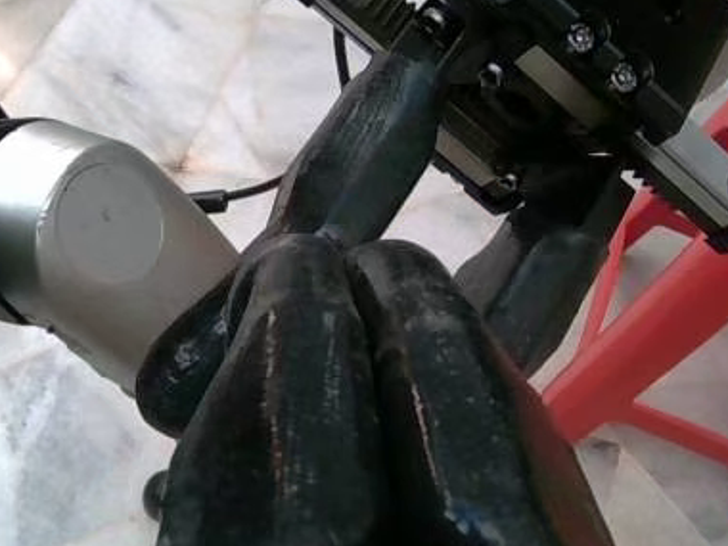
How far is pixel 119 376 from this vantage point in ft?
1.099

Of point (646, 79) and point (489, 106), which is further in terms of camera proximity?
point (489, 106)

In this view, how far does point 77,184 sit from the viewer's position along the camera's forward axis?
287mm

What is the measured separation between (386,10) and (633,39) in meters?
0.045

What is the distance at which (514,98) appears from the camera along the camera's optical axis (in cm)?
14.1

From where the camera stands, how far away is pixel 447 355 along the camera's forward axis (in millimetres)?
67

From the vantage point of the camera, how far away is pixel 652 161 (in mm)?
154

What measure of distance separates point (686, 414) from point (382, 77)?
0.948 metres

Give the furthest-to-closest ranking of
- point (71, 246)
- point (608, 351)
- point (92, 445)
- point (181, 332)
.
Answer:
1. point (92, 445)
2. point (608, 351)
3. point (71, 246)
4. point (181, 332)

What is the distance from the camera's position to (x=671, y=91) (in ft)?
0.422

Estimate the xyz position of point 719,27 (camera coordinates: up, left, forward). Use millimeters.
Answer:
(42, -60, 133)

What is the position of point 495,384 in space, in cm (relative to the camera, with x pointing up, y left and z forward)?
(-0.9, -1.1, 6.6)

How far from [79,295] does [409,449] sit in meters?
0.260

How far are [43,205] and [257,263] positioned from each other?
222 millimetres

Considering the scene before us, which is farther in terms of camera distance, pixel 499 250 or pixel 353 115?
pixel 499 250

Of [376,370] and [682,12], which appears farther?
[682,12]

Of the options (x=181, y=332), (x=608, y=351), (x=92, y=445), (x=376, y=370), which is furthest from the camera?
(x=92, y=445)

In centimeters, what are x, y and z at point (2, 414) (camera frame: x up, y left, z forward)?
(-17.9, 45.8, 94.2)

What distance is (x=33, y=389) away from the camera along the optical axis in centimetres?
96.7

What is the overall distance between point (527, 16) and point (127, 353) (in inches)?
9.72

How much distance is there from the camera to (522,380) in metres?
0.071

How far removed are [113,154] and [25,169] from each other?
3.4cm

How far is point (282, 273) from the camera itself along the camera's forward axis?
76 mm
